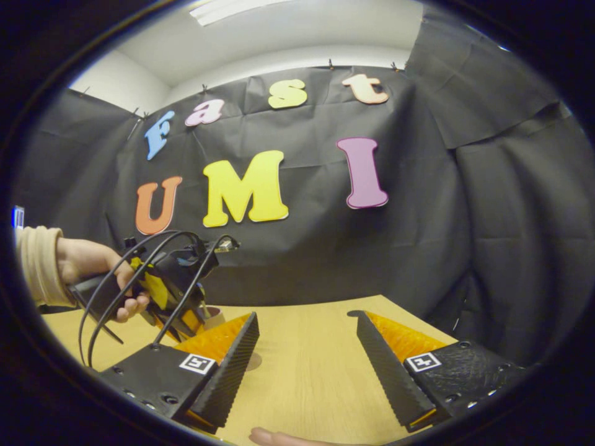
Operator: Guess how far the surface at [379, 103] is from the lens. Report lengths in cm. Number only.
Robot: 69.8
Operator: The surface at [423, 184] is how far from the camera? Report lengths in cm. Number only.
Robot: 61.7
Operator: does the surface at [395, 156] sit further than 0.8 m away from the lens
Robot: no
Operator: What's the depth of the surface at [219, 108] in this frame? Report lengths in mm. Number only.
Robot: 876
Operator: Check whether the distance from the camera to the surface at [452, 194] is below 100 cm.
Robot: yes
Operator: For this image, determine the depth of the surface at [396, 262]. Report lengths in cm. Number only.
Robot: 62.3
